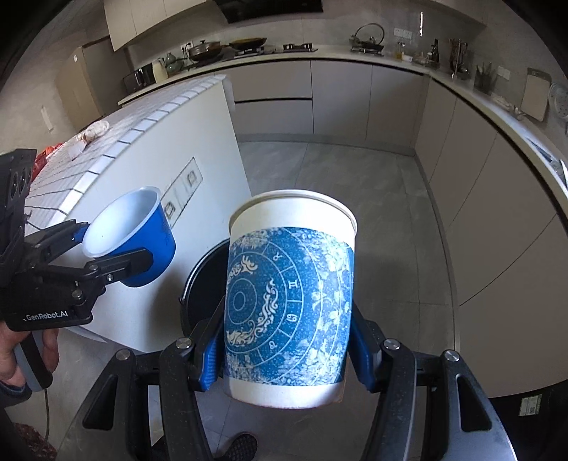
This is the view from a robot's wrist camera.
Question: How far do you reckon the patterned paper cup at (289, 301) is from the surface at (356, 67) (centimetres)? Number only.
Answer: 158.7

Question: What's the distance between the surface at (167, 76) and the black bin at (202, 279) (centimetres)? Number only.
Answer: 210.7

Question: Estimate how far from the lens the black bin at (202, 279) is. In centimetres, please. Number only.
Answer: 32.3

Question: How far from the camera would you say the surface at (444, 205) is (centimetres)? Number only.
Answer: 95.8

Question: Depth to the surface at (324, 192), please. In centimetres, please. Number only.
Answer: 130.2

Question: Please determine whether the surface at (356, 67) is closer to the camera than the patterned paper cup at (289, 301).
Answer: no

